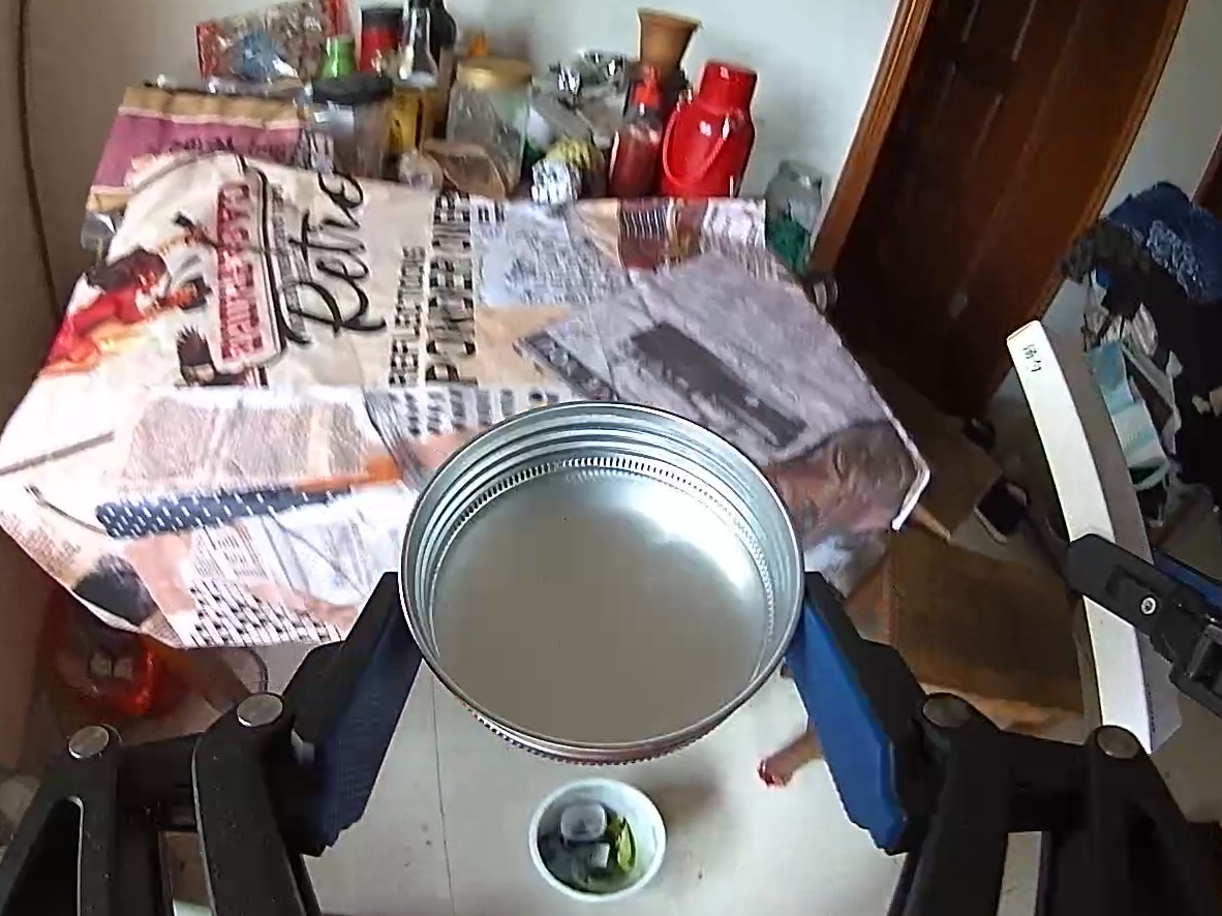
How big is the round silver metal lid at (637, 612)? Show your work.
True size ≈ 7.4 cm
Opposite edges: (468, 443), (733, 708)
Size in the image = √((733 − 468)² + (708 − 443)²) = 375 px
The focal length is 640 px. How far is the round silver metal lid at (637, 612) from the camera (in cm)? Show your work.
Depth = focal length × true size / size in the image = 640 × 7.4 / 375 = 12.6 cm
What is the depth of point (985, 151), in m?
1.525
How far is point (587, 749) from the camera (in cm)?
10.2
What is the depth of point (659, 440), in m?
0.130
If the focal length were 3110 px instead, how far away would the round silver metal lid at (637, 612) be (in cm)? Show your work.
Depth = focal length × true size / size in the image = 3110 × 7.4 / 375 = 61.4 cm
